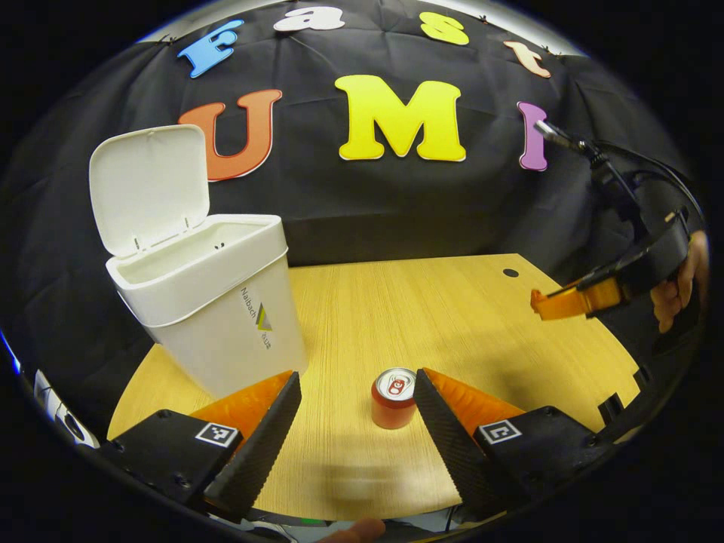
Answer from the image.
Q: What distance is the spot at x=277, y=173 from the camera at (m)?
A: That's 0.528 m.
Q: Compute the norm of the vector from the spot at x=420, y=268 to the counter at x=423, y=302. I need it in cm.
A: Just about 17.0 cm.
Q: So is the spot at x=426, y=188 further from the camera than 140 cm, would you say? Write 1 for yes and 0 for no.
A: 0
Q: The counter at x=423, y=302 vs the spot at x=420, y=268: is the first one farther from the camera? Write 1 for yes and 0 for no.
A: 0
